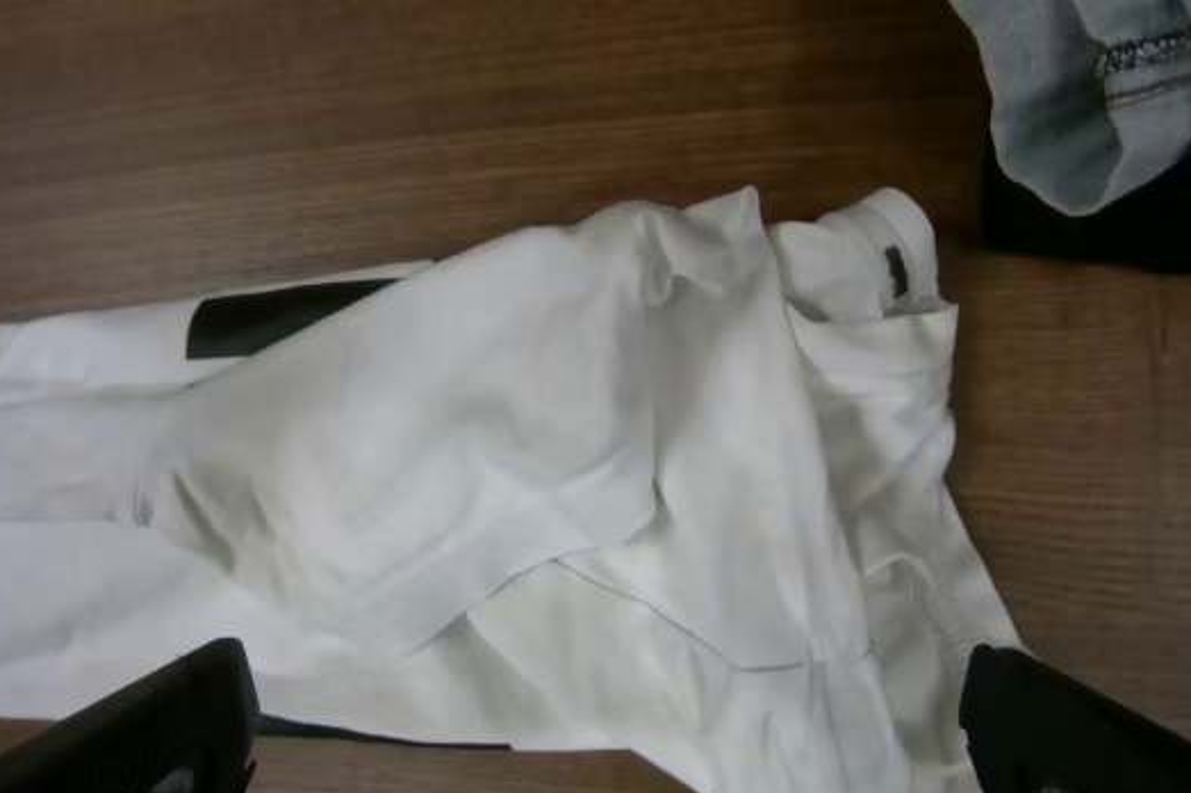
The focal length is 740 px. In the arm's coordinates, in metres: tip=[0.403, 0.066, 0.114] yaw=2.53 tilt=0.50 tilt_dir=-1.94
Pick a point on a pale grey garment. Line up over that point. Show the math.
Pale grey garment: pixel (1139, 83)
Where the gripper would land: (671, 571)
Error right in the picture: about 0.097 m
Error up in the picture: about 0.104 m
Picture right, in the arm's axes = (cos(yaw), sin(yaw)) = (cos(2.53), sin(2.53)) = (-0.819, 0.574)
Picture up, in the arm's axes = (-sin(yaw), cos(yaw)) = (-0.574, -0.819)
Move = error right * picture right + error up * picture up = 0.097 * (-0.819, 0.574) + 0.104 * (-0.574, -0.819) = (-0.139, -0.029) m
Target = tip + move = (0.403, 0.066) + (-0.139, -0.029) = (0.264, 0.037) m
Distance to move = sqrt((-0.139)^2 + (-0.029)^2) = 0.142 m
Lined up before moving (within 0.02 m)? 0.142 >= 0.02, so no
